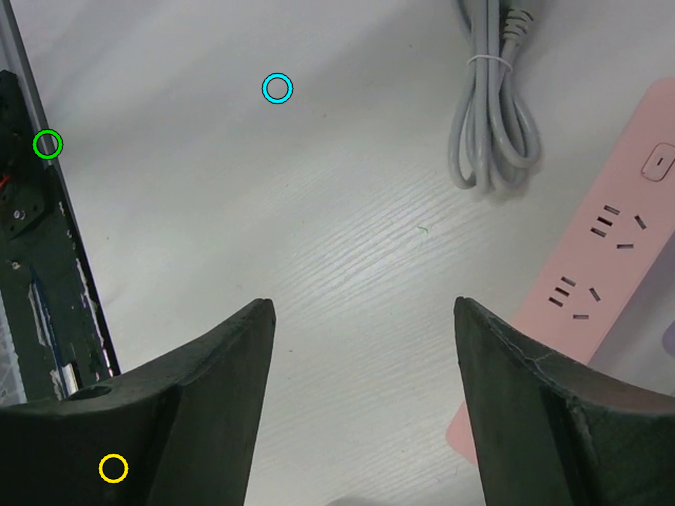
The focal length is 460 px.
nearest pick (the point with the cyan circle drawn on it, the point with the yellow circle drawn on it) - the point with the yellow circle drawn on it
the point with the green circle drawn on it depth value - 51.1 centimeters
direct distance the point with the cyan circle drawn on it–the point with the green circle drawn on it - 29.1 centimeters
